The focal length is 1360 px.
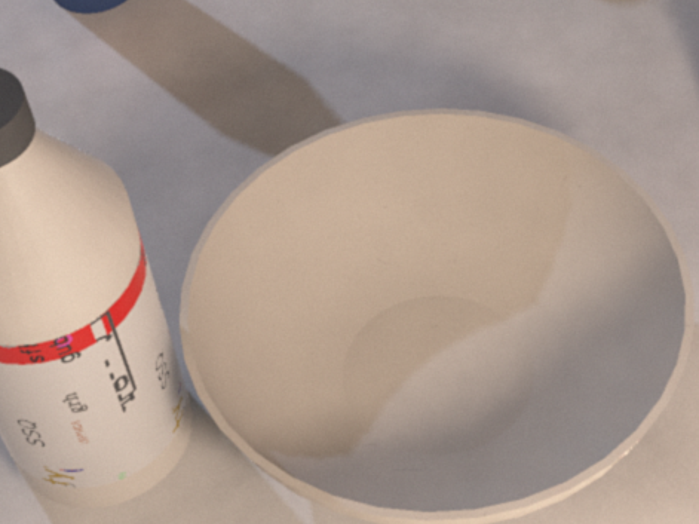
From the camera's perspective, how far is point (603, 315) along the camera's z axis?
0.513 metres

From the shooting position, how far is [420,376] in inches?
20.39

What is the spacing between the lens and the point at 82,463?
47.3 cm

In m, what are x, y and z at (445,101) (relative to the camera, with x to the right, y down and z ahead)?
(0.044, -0.073, 0.615)

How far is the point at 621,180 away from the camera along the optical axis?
1.662 ft

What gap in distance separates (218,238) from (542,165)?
0.130m

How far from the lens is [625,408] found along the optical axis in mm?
476

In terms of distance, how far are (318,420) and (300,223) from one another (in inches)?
3.18

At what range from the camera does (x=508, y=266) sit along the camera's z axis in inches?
21.32

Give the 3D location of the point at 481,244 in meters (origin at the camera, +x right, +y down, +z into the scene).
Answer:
(0.053, -0.007, 0.546)

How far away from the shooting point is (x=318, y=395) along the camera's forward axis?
20.24 inches

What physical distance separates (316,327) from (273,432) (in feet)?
0.195

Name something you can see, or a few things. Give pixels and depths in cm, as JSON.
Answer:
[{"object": "bowl", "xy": [437, 316], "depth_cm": 53.5}, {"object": "bottle", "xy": [46, 296], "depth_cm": 40.4}]

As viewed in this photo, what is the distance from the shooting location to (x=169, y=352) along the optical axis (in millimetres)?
479
